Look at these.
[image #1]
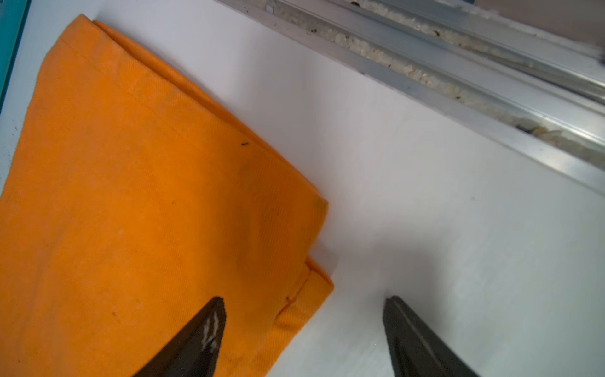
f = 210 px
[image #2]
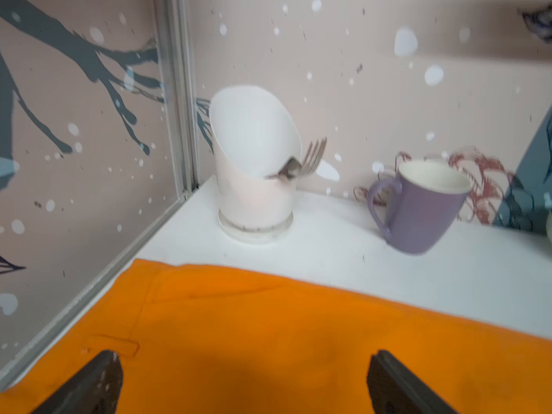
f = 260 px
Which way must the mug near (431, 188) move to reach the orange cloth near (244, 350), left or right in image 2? Left.
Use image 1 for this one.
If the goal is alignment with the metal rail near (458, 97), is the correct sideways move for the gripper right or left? Right.
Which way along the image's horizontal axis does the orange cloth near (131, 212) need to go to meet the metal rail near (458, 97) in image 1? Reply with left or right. Right.
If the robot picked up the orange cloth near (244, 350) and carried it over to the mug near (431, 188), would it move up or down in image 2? Up.
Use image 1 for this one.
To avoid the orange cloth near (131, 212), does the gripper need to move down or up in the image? Down.
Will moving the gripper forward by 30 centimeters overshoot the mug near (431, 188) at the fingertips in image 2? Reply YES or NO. YES.
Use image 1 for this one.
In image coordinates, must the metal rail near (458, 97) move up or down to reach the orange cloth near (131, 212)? Down.
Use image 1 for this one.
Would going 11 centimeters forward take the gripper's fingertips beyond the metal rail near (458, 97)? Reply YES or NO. YES.
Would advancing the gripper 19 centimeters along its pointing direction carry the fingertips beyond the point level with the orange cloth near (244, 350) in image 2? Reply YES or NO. YES.
